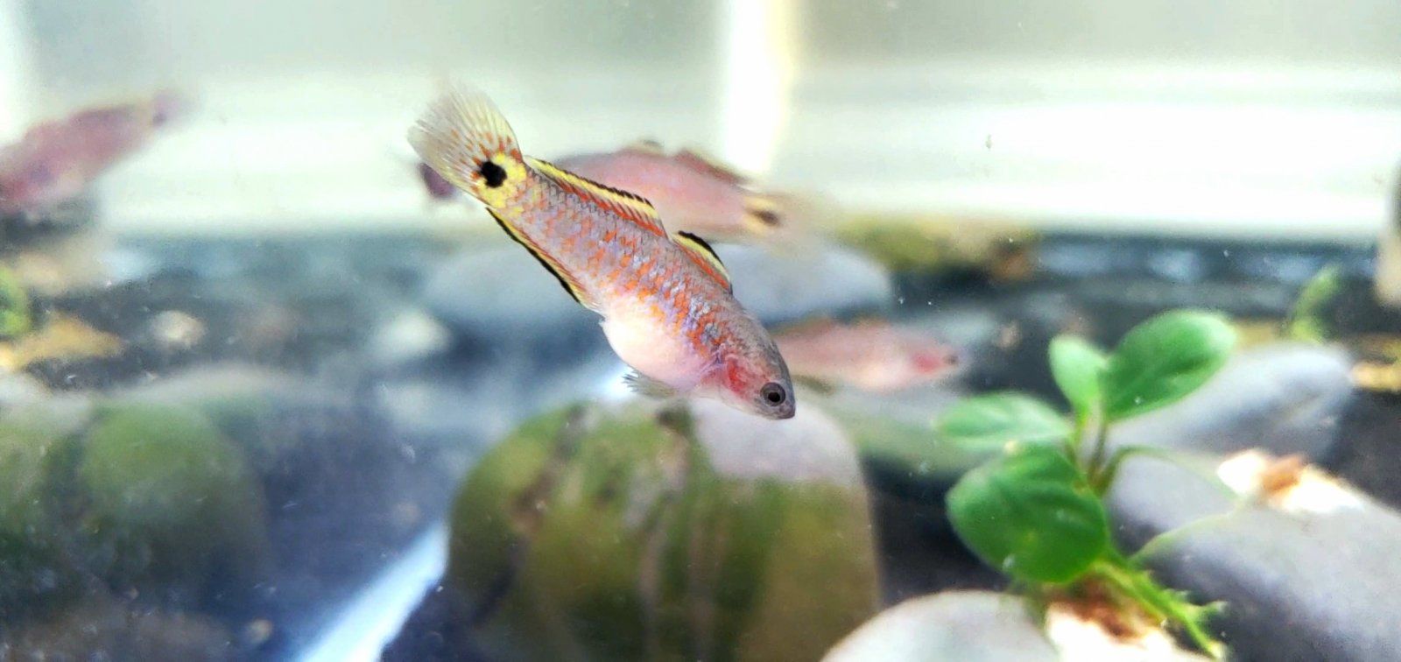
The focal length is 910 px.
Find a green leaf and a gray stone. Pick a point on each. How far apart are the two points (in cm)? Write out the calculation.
Green leaf: at (1030, 515), depth ≈ 10.9 cm
Gray stone: at (1256, 405), depth ≈ 13.0 cm
Offset in the image plane ≈ 4.2 cm
Depth offset = 13.0 − 10.9 = 2.1 cm
Distance = √(offset in the image plane² + depth offset²) = √(4.2² + 2.1²) = 4.7 cm
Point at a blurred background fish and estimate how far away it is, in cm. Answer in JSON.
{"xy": [865, 355], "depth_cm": 13.7}
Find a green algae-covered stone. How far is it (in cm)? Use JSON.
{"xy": [168, 500], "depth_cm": 12.7}
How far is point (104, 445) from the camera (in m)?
0.13
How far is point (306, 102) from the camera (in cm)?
18.1
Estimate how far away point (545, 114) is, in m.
0.18
